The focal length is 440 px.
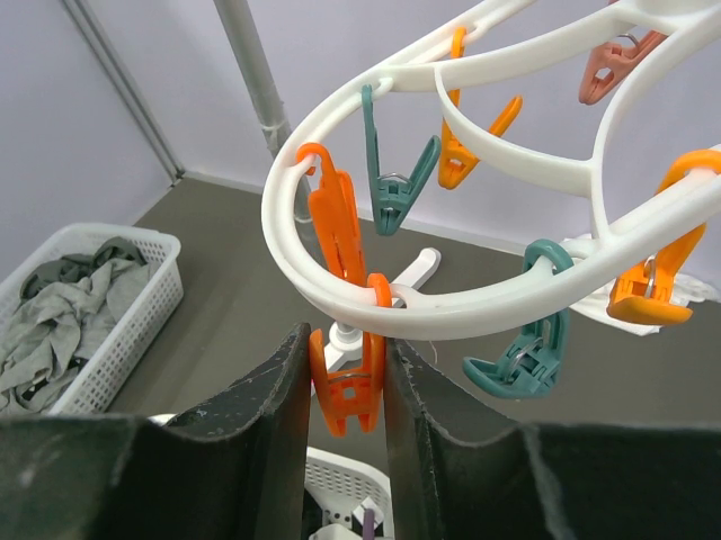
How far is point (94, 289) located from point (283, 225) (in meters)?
0.64

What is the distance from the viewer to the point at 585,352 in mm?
551

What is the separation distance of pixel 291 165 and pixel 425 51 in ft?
0.24

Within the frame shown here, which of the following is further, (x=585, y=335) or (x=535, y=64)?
(x=585, y=335)

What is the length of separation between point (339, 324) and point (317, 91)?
0.36m

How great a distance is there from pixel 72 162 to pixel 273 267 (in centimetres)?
45.3

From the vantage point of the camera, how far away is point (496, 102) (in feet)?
1.80

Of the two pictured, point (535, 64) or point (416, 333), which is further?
point (535, 64)

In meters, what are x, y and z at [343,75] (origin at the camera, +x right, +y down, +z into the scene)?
(-0.024, -0.282, 0.626)

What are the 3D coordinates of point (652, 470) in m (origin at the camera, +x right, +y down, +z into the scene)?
(0.022, 0.015, 0.032)

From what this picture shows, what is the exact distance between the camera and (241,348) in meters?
0.65

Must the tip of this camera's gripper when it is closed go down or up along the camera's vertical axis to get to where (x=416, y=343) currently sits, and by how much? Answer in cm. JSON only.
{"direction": "down", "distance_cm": 7.5}

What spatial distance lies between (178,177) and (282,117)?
777mm

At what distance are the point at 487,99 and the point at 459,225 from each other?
0.752 feet

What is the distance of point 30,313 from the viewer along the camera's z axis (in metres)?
0.64

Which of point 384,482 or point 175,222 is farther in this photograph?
point 175,222

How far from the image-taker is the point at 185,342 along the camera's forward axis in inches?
26.47

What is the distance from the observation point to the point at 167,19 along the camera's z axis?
699 millimetres

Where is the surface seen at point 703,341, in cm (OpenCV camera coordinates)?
(42.1, 8.3, 53.5)

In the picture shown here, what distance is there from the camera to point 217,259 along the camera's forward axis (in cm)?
78.2

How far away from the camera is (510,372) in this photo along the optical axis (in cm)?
11.7

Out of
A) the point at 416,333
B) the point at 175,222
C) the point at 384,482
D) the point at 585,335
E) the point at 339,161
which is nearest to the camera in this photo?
the point at 416,333

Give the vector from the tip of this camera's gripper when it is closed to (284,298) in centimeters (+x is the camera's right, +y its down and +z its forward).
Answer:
(-11.5, 1.9, 54.6)

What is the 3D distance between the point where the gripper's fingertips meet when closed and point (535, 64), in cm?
11.6

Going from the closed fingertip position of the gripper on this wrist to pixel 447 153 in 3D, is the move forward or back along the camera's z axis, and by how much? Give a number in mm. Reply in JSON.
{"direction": "forward", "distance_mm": 47}

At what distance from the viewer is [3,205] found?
74.6cm

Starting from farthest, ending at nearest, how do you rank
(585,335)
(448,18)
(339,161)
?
(339,161)
(585,335)
(448,18)
